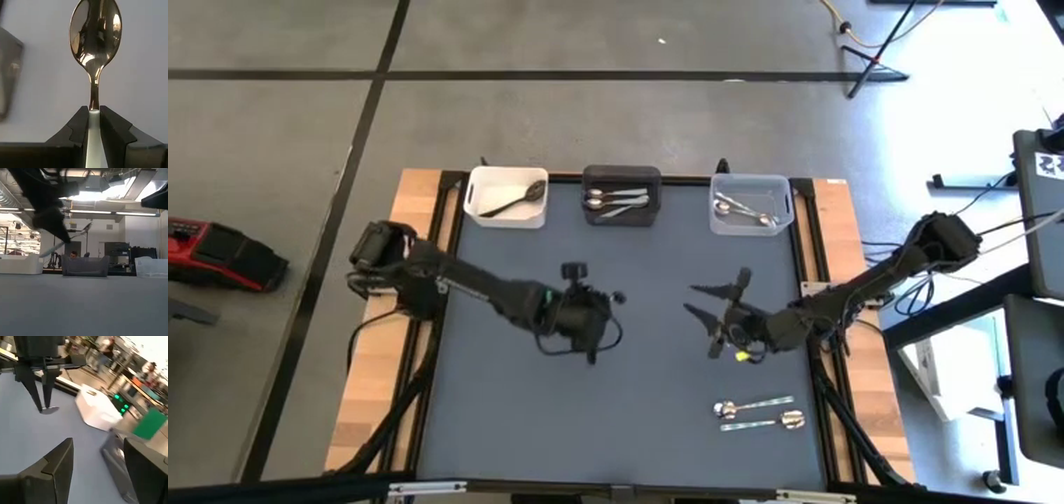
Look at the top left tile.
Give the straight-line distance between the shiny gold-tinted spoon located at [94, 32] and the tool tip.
approx 55 millimeters

